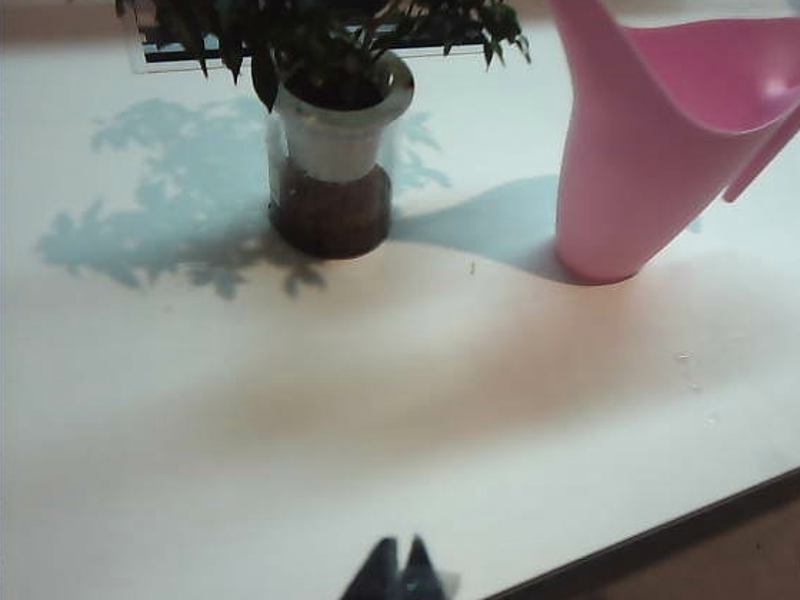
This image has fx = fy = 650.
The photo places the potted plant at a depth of 33.8 cm.
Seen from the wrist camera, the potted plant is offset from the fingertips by 7.0 cm left.
